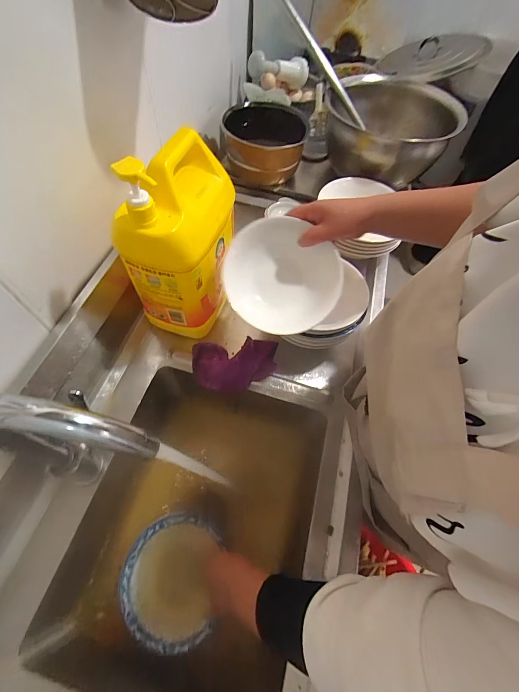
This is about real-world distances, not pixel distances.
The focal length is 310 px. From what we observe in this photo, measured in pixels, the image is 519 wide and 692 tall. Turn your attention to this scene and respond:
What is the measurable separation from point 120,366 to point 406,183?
758 millimetres

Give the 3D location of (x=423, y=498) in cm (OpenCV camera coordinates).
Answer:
(10.8, 10.0, 21.0)

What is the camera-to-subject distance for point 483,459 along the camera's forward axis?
0.179 m

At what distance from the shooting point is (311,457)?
629mm

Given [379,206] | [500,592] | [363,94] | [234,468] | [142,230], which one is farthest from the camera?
[363,94]

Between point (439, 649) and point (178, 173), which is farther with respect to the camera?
point (178, 173)

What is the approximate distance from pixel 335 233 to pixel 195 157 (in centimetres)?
21.6

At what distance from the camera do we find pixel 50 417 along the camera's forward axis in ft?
0.678

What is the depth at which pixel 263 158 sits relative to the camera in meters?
0.689

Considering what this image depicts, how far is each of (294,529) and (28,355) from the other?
508mm

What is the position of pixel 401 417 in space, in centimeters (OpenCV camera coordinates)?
(11.3, 5.7, 25.3)

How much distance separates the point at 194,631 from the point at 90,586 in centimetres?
18.5

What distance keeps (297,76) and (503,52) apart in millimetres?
816

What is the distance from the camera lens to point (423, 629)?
0.223 metres

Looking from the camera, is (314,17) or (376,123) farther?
(314,17)

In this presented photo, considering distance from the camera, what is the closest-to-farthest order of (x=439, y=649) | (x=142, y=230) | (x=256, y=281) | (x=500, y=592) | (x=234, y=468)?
(x=500, y=592) < (x=439, y=649) < (x=142, y=230) < (x=256, y=281) < (x=234, y=468)

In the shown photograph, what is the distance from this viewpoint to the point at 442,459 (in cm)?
20.0

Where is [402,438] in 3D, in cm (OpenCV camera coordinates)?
(11.1, 7.2, 24.7)

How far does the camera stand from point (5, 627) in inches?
15.36

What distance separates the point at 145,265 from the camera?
16.43 inches

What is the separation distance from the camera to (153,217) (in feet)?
1.198

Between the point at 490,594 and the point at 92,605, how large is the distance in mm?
584

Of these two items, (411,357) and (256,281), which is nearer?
(411,357)
